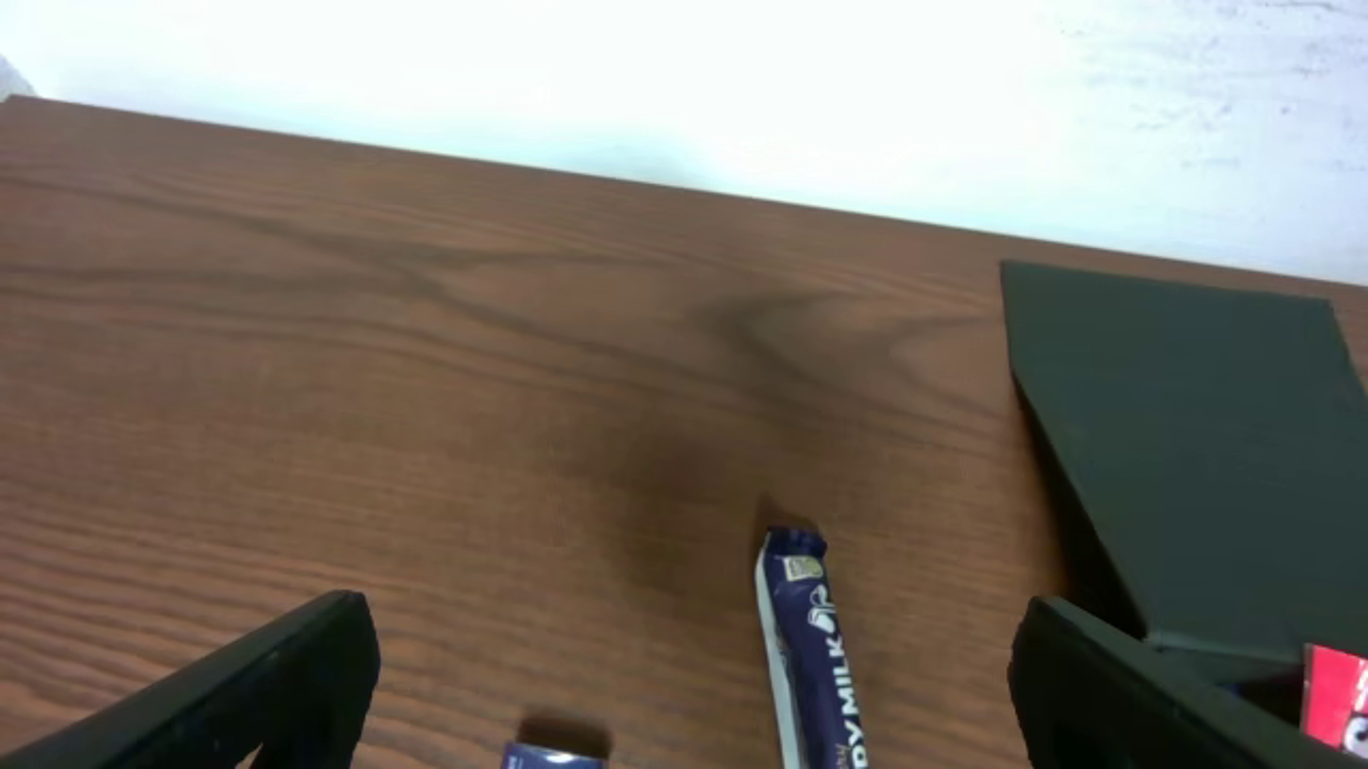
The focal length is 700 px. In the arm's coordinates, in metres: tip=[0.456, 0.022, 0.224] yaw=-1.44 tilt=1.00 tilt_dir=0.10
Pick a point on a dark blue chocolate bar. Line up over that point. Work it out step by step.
Dark blue chocolate bar: at (804, 644)
Spot straight below the gripper: (662, 747)
Error right in the picture ≈ 0.058 m
Error up in the picture ≈ 0.038 m
Picture right, in the arm's axes = (cos(yaw), sin(yaw)) = (cos(-1.44), sin(-1.44)) = (0.130, -0.991)
Picture up, in the arm's axes = (-sin(yaw), cos(yaw)) = (0.991, 0.130)
Move = error right × picture right + error up × picture up = 0.058 × (0.130, -0.991) + 0.038 × (0.991, 0.130) = (0.045, -0.053) m
Target = tip + move = (0.456, 0.022) + (0.045, -0.053) = (0.501, -0.031) m
Distance to move = √(0.045² + (-0.053)²) = 0.070 m
Already lined up (within 0.02 m)? 0.070 ≥ 0.02, so no
